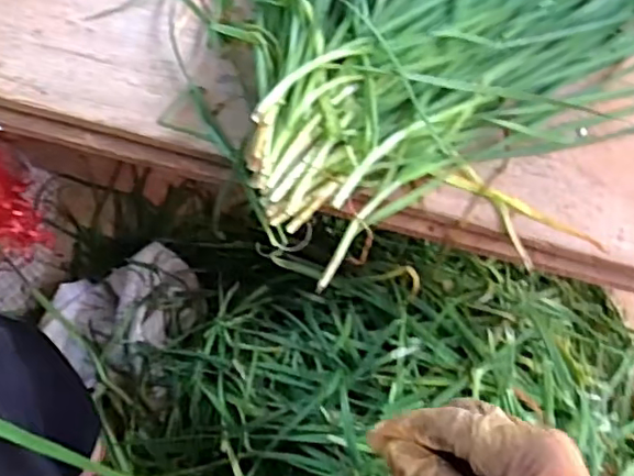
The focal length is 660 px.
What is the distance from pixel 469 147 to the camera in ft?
1.60

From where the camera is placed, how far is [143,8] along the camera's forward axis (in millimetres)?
530

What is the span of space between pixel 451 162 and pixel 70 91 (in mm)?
294

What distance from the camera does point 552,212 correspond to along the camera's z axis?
0.48 m

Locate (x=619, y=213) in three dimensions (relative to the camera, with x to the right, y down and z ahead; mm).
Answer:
(218, -19, 483)

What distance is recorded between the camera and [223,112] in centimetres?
49.3

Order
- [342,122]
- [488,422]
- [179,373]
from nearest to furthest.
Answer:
[488,422] < [342,122] < [179,373]

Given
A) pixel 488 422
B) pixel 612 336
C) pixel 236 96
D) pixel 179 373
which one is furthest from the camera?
pixel 612 336

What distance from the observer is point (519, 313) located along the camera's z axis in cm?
58.8

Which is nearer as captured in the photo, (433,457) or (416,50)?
(433,457)

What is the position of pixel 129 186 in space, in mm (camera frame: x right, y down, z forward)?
(-258, -72, 887)

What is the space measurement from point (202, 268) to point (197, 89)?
1.081ft

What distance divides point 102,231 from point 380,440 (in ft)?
2.03

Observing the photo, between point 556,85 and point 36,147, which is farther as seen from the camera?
point 36,147

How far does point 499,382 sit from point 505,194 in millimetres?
139

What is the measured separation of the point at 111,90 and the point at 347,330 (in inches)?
10.75

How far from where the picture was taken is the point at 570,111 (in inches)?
20.26

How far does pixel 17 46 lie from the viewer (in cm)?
50.3

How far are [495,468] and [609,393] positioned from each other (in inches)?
10.95

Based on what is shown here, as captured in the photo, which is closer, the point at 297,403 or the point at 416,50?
the point at 416,50

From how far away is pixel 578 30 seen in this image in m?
0.53

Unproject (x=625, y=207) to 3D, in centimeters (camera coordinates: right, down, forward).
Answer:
(22.4, -2.3, 48.5)

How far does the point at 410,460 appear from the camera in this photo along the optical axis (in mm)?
307
